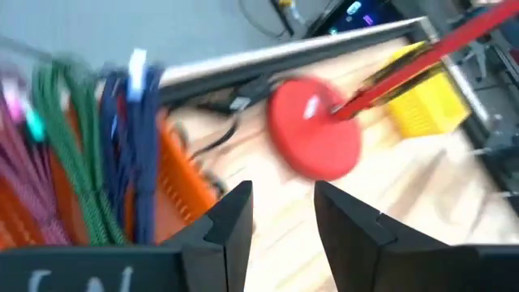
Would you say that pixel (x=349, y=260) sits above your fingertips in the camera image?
no
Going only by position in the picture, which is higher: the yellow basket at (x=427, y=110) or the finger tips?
the yellow basket at (x=427, y=110)
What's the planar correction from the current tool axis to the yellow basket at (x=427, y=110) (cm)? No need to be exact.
25 to the right and 3 down
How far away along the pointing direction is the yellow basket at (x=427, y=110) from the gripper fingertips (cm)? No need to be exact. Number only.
31
